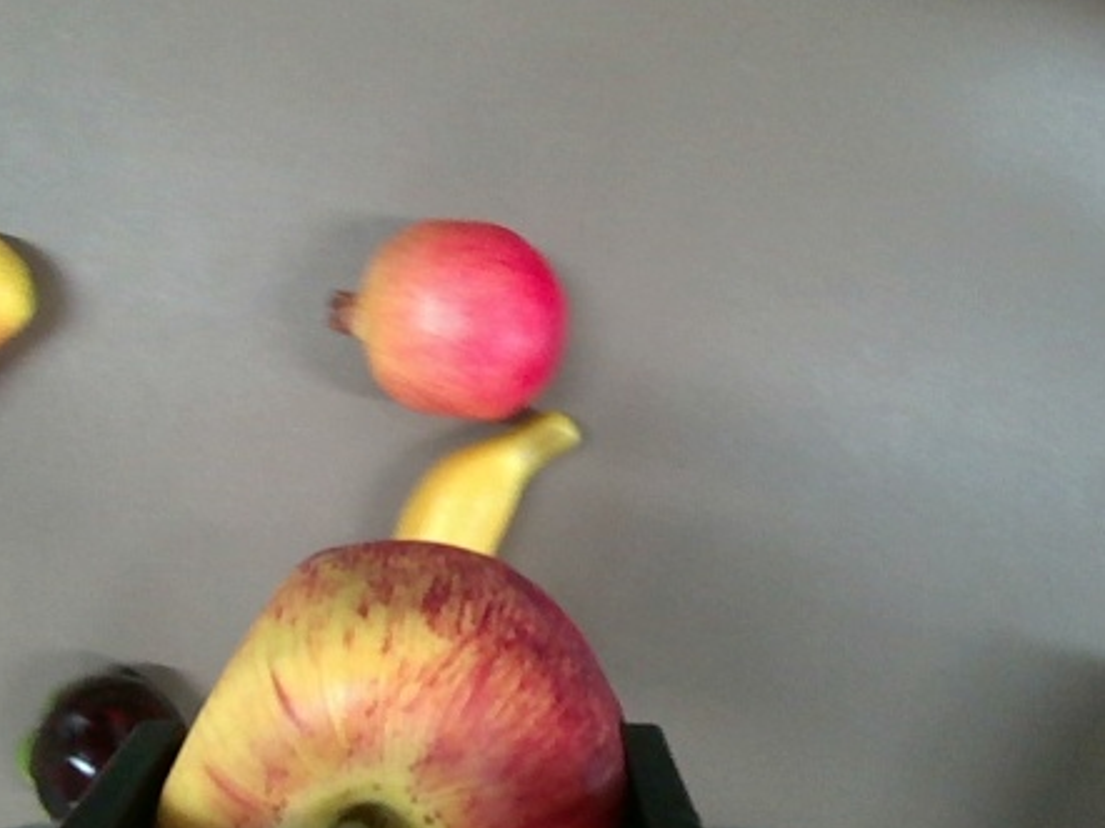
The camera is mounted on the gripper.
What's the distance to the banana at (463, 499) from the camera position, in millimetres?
It's about 376 mm away.

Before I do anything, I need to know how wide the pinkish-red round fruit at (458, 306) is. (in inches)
Around 3.1 in across.

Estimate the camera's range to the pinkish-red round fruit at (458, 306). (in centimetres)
33.1 cm from the camera.

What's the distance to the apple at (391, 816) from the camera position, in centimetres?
About 12.8 cm.

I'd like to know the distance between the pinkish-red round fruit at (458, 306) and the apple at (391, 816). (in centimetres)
That's roughly 22.3 cm.

